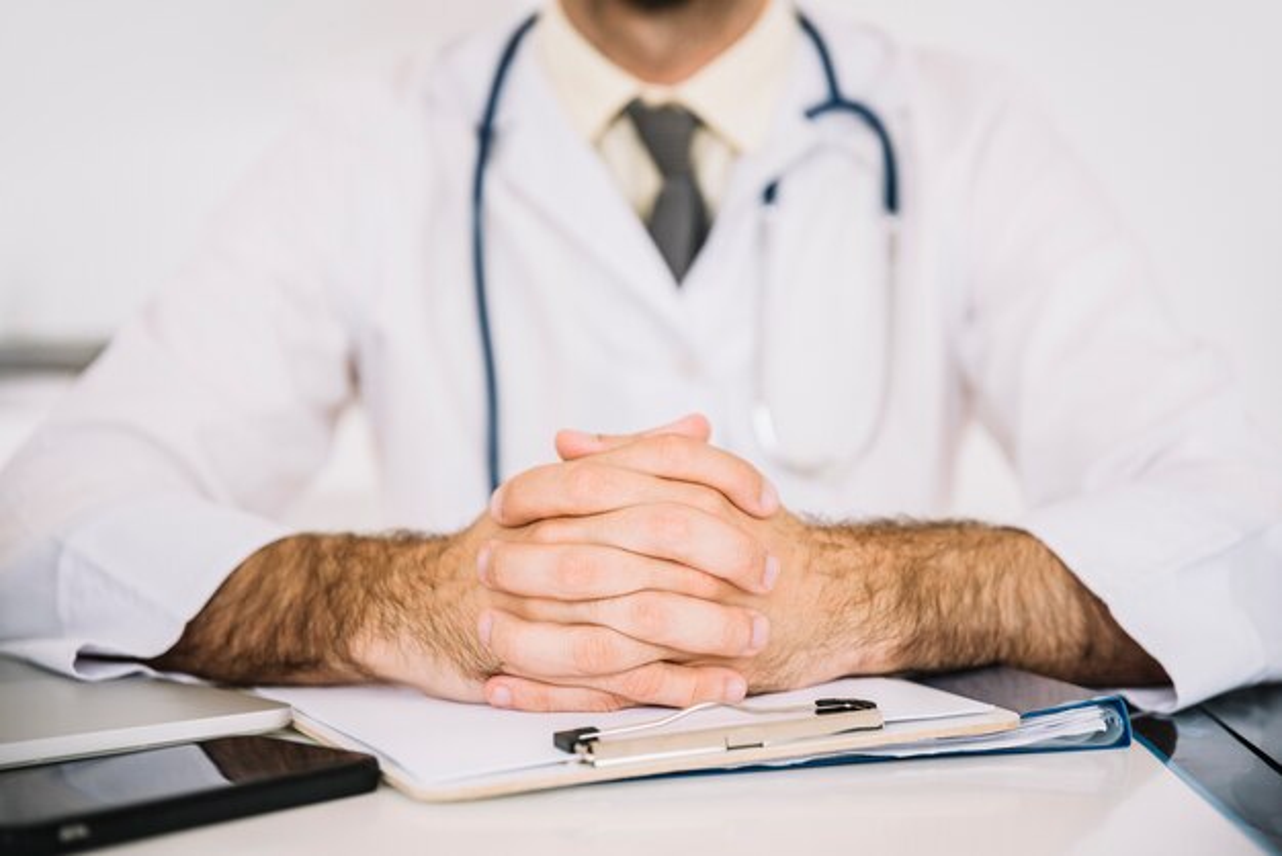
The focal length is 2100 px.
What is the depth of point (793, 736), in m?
0.60
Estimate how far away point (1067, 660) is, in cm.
73.6
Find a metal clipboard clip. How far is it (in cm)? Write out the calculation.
Position in the image: (717, 736)
Endpoints: (558, 748), (877, 711)
Size in the image = √((877 − 558)² + (748 − 711)²) = 321 px
Physical size ≈ 9.2 cm
Distance = focal length × physical size ÷ size in the image = 2100 × 9.2 ÷ 321 = 60.2 cm
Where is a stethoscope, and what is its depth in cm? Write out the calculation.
Position in the image: (766, 201)
Endpoints: (476, 271), (898, 214)
Size in the image = √((898 − 476)² + (271 − 214)²) = 426 px
Physical size ≈ 20.2 cm
Distance = focal length × physical size ÷ size in the image = 2100 × 20.2 ÷ 426 = 99.6 cm
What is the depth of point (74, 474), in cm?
82.7
